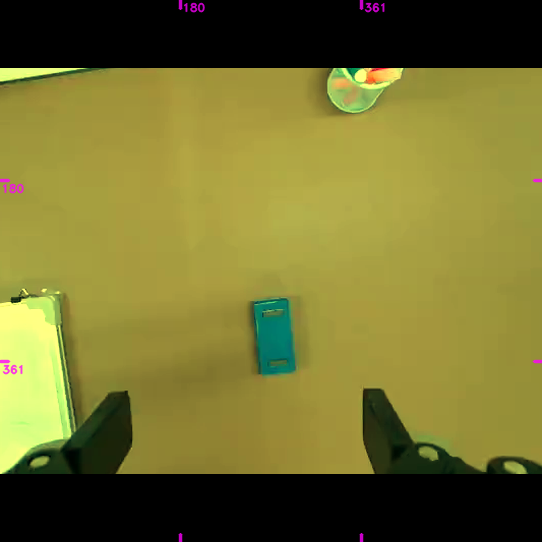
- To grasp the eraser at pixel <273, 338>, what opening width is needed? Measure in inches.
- Roughly 2.2 inches
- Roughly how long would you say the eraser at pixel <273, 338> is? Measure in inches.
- Roughly 4.4 inches
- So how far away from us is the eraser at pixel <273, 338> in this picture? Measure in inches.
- Roughly 22.5 inches
